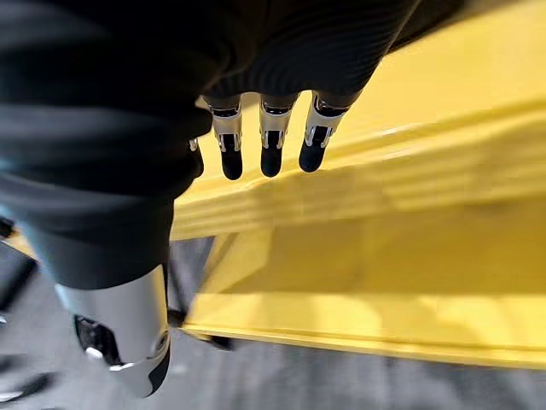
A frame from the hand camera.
If you measured straight from the spot at pixel (231, 96) to the spot at pixel (287, 189) with a ruler, what would you get? Measure in meters.
Answer: 0.096
What distance is the spot at pixel (171, 232) from the camera at? Measure in meters.
Answer: 0.293
Distance, the spot at pixel (370, 49) to the spot at pixel (171, 232)? Measure in meters.
Answer: 0.262
